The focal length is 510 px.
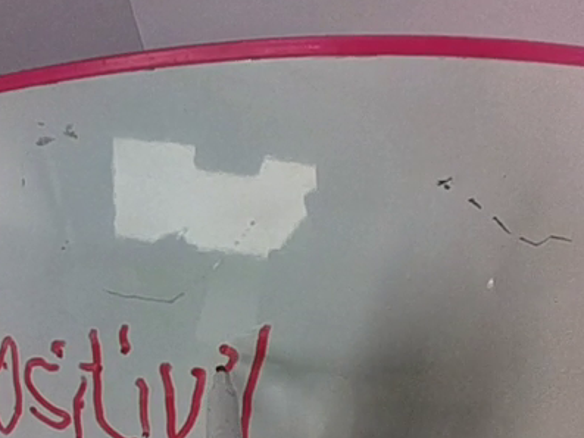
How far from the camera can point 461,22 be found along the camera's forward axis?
1.682 feet

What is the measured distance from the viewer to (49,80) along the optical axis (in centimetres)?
14.5

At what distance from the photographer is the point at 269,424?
0.151m

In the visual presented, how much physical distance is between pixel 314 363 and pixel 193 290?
0.139 ft

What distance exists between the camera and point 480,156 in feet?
0.441

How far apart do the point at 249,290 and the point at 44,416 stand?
95 millimetres

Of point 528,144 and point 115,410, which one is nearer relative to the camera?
point 528,144

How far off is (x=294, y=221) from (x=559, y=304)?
0.273 feet

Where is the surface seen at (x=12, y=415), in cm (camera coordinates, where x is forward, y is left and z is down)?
(16.4, 10.7, 7.5)

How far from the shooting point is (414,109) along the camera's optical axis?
5.31 inches

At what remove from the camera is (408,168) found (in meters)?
0.137

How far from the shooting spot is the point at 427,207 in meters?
0.138

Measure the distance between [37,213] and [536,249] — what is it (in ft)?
0.509

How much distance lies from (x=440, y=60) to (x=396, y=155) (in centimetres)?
2.9

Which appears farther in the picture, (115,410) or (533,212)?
(115,410)

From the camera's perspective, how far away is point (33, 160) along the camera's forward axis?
5.89 inches

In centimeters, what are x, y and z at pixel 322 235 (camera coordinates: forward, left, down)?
(14.2, -0.9, 0.5)

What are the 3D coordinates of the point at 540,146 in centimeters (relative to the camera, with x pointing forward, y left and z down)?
(13.2, -7.0, -2.1)

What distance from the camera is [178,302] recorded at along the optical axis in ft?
0.492

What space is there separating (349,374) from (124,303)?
7.3 cm
